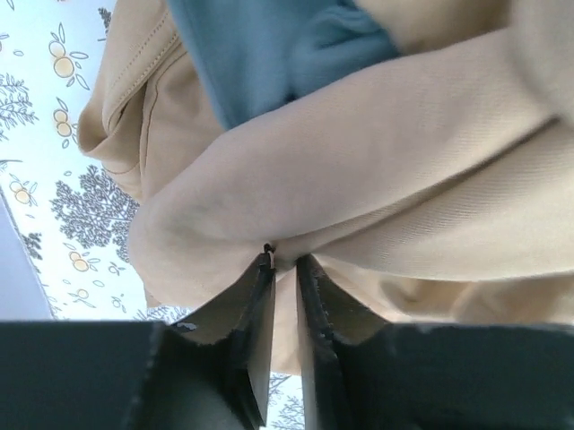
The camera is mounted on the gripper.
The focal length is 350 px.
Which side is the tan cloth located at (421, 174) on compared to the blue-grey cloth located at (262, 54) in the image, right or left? right
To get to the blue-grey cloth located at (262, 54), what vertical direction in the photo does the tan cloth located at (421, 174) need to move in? up
